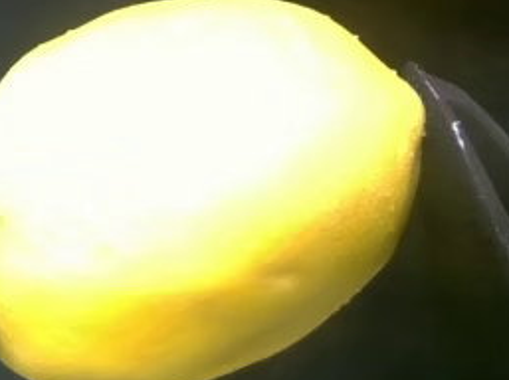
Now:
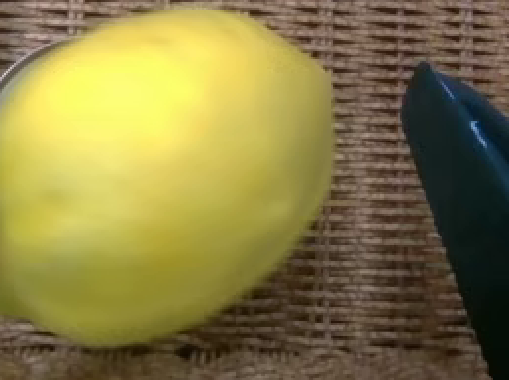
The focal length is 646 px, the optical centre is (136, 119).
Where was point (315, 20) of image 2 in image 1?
out of view
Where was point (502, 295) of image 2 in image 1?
on the gripper
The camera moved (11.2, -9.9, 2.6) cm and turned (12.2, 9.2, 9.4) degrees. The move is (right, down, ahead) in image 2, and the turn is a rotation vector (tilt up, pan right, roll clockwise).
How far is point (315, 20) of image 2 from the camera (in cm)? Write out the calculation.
In image 1: out of view, so can't triangulate
Depth ≈ 22.8 cm
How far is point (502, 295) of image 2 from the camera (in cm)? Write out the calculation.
In image 1: it moves with the camera, so can't triangulate
Depth ≈ 9.4 cm
